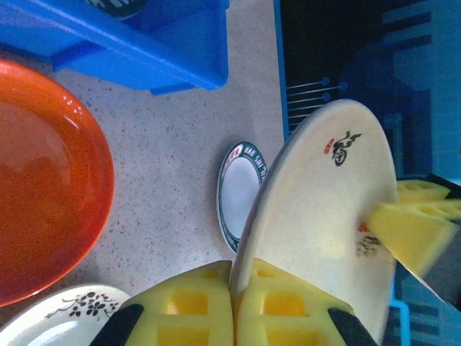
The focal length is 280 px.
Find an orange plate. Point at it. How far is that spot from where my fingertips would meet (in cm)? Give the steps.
Where the fingertips would meet: pixel (234, 275), depth ≈ 9.3 cm
Orange plate: pixel (56, 169), depth ≈ 21.1 cm
Forward = object depth - fingertip depth = 21.1 - 9.3 = 11.8 cm
Right of the fingertips ≈ -13.3 cm
Down from the fingertips ≈ -3.7 cm
Distance = sqrt(forward^2 + right^2 + down^2) = sqrt(11.8^2 + (-13.3)^2 + (-3.7)^2) = 18.2 cm
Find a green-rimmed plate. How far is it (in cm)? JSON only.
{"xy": [243, 169], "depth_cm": 47.1}
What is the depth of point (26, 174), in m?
0.193
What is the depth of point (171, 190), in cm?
32.4
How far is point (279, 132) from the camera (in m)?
0.641
